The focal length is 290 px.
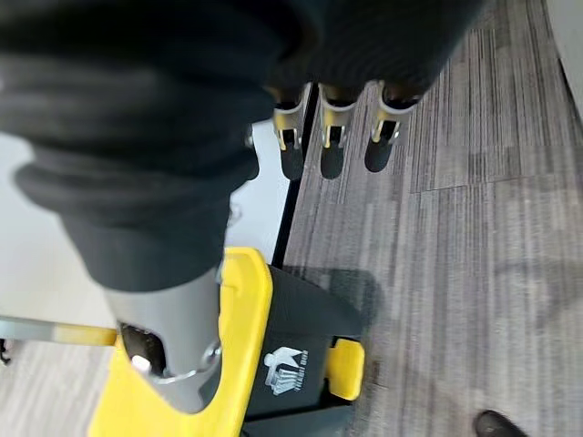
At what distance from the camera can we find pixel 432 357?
1.700 feet

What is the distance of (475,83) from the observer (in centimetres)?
67.4

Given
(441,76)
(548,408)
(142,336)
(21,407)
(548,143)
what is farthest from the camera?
(21,407)

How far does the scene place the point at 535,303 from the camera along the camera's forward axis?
470mm

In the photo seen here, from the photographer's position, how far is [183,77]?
0.150 feet

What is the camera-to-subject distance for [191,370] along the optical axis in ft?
0.242

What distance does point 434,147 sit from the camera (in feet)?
2.206

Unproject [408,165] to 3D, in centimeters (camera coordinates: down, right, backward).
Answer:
(-16.1, 31.4, -69.3)

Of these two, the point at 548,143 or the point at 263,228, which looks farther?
the point at 263,228

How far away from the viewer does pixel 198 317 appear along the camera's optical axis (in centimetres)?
6.7

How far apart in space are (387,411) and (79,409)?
1.113 m

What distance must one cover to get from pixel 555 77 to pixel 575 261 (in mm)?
391

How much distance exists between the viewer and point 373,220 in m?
0.689

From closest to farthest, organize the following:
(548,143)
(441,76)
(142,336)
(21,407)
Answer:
(142,336) < (548,143) < (441,76) < (21,407)

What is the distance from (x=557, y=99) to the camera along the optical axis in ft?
1.836

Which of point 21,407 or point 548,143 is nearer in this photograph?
point 548,143

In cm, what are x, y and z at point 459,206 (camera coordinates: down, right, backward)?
(-5.4, 37.3, -59.2)

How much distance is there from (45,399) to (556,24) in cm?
205.7

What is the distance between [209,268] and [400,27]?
6.5 cm

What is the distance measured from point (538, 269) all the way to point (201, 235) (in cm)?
62.4

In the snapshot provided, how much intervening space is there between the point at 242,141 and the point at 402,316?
596 millimetres

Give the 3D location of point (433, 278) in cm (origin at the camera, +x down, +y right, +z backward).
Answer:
(9.0, 30.6, -56.8)

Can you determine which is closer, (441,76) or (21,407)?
(441,76)
